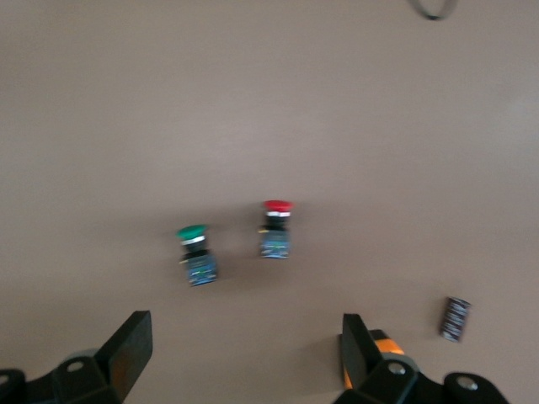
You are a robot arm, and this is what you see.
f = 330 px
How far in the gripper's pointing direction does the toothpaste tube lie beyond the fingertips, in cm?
This image doesn't seem to have a toothpaste tube in it.
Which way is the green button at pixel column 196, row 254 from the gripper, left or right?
Left, I think.
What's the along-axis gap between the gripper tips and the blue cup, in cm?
I don't see a blue cup.
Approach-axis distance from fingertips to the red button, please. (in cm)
28.3 centimeters.
